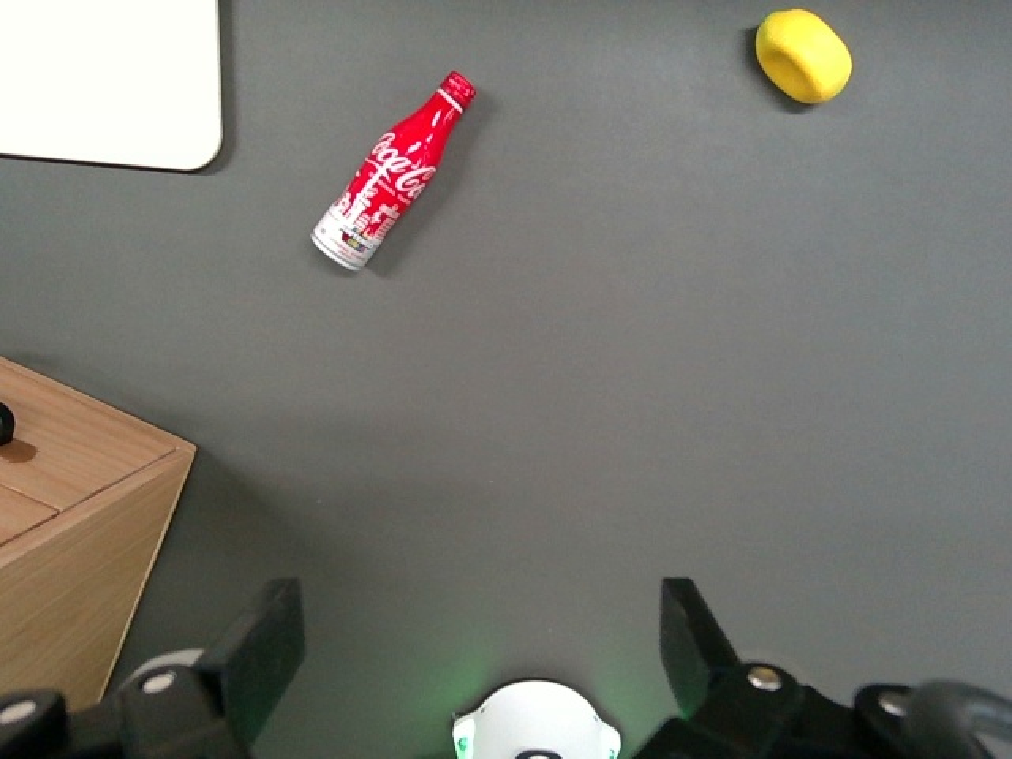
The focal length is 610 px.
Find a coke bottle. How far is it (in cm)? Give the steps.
Position in the image: (392, 173)
Opposite edges: (330, 260), (465, 78)
Size in the image = √((465 - 330)² + (260 - 78)²) = 227 px
Actual size ≈ 18.8 cm
Distance from the camera = focal length · actual size / size in the image = 610 · 18.8 / 227 = 50.5 cm
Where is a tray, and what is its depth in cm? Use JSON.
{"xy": [105, 79], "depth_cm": 53.4}
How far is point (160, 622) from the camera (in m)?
0.657
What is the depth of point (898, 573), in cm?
63.3
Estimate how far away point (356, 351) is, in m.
0.587
